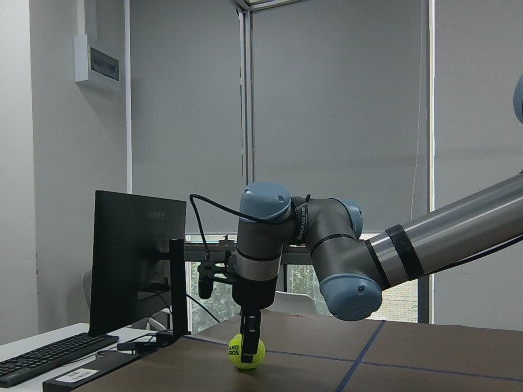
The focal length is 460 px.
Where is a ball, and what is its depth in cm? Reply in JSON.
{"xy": [236, 342], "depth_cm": 87.5}
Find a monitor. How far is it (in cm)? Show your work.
Pixel: (138, 279)
Opposite edges: (138, 320), (141, 196)
Span in the image = √((141 - 138)² + (320 - 196)²) = 124 px
True span ≈ 31.0 cm
Distance from the camera = focal length · true span / span in the image = 460 · 31.0 / 124 = 115.0 cm
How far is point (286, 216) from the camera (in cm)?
68.6
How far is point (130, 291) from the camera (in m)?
1.12
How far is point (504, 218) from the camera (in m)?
0.56
